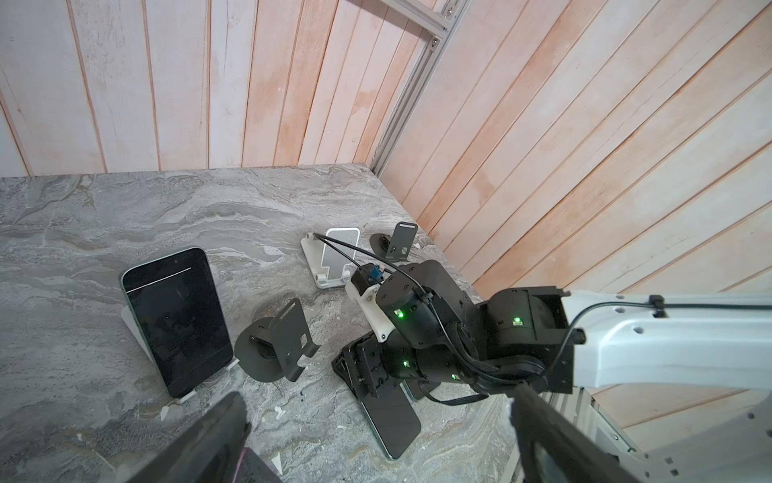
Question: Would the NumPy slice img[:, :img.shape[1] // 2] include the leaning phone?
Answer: yes

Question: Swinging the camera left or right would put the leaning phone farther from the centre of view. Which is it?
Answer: right

